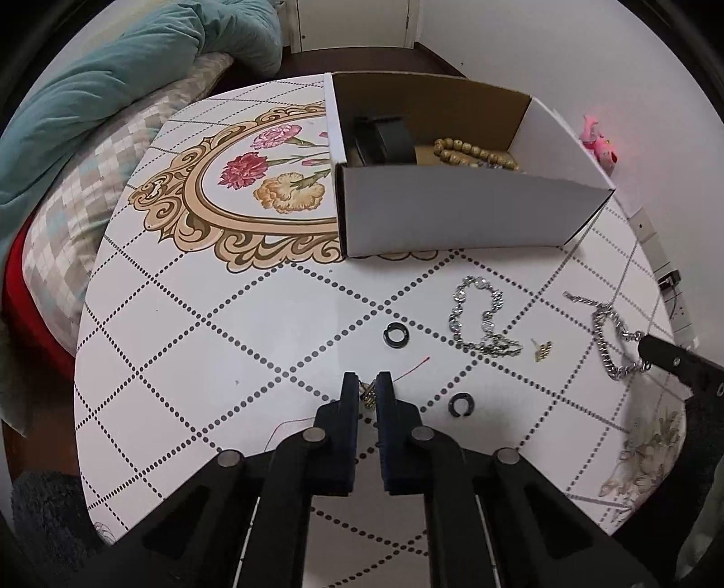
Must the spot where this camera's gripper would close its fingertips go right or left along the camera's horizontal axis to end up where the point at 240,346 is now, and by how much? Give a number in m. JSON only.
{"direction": "left", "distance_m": 0.069}

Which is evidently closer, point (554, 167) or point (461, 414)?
point (461, 414)

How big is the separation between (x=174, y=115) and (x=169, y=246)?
270 mm

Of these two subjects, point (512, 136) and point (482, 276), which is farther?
point (512, 136)

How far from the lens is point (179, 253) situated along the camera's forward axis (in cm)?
16.4

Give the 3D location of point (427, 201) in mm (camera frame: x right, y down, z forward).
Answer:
(30, -51, 125)

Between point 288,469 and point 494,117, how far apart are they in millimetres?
277

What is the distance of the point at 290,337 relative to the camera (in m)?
0.146

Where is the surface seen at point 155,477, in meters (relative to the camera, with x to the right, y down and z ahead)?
(-0.126, 0.103, 0.107)

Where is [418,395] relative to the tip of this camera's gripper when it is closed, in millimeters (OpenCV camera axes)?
(28, 11, 6)

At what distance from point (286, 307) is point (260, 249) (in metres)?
0.045

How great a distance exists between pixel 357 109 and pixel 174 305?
192 millimetres

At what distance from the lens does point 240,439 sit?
0.124m

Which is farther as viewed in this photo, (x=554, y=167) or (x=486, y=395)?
(x=554, y=167)

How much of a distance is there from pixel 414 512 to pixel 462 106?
0.283 m

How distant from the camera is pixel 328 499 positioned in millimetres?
114

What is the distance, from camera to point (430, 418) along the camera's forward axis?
132 mm

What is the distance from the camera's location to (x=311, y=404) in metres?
0.133

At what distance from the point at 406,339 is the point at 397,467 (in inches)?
3.24

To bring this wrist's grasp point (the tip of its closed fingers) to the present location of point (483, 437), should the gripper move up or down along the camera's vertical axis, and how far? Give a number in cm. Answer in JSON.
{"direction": "down", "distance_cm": 3.5}

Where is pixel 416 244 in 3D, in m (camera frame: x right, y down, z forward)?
(0.030, -0.037, 0.160)

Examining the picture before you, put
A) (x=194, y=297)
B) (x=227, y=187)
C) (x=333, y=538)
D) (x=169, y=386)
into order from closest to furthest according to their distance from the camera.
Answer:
(x=333, y=538)
(x=169, y=386)
(x=194, y=297)
(x=227, y=187)

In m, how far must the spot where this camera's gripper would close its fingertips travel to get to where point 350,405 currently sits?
0.034

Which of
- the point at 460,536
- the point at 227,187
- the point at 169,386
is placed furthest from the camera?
the point at 227,187

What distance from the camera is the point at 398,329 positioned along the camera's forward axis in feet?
0.489

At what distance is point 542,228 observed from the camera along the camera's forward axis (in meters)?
0.154

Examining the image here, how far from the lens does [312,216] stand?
0.580ft
